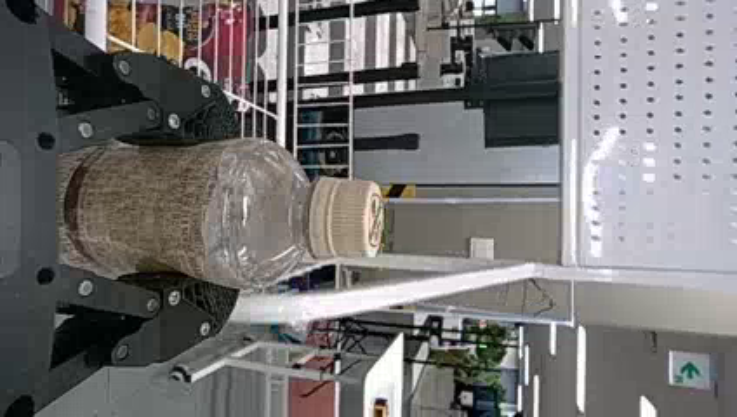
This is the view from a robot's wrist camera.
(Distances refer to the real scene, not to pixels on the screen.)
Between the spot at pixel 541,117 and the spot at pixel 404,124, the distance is 3.1 ft.
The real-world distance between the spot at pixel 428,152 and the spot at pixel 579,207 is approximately 5.8 ft.
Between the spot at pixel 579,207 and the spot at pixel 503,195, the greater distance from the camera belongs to the spot at pixel 503,195.
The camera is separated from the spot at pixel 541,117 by 4.4 ft.
